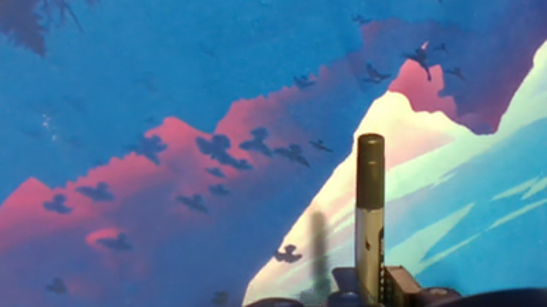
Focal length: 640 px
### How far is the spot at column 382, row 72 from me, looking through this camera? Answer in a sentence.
The spot at column 382, row 72 sits 36.9 cm from the camera.

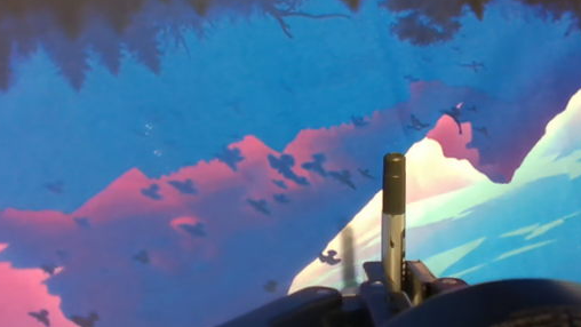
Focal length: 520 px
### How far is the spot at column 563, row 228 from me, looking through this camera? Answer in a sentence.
The spot at column 563, row 228 sits 37.8 cm from the camera.

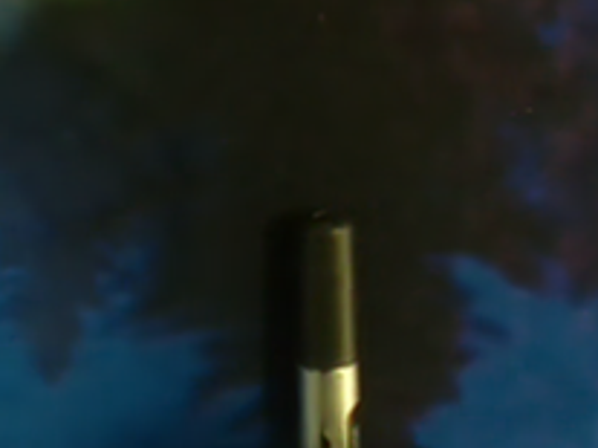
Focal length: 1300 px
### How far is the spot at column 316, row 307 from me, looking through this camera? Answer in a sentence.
The spot at column 316, row 307 sits 20.5 cm from the camera.

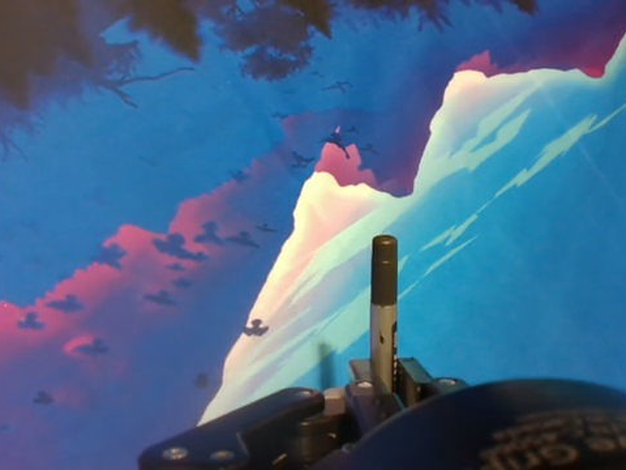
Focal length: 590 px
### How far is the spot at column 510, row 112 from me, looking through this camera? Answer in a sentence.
The spot at column 510, row 112 sits 45.4 cm from the camera.

